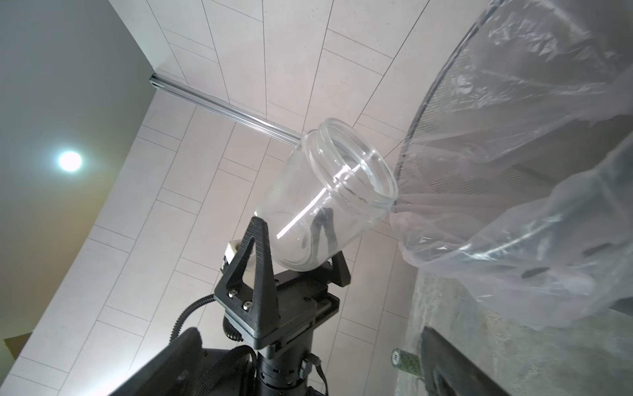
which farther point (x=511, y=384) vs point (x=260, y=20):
point (x=260, y=20)
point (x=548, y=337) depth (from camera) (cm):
32.5
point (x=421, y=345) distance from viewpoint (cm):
9.1
